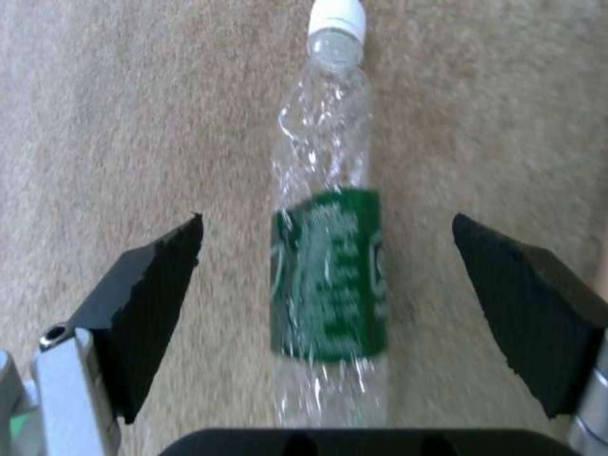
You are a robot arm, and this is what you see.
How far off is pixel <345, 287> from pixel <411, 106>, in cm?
Around 8.7cm
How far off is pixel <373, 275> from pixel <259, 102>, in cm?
Around 13.0cm
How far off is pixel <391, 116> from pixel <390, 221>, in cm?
Around 4.1cm
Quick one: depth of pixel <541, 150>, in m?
Around 0.125m
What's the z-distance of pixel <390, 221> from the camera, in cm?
Around 15.3cm
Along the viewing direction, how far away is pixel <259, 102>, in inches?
Around 7.8in
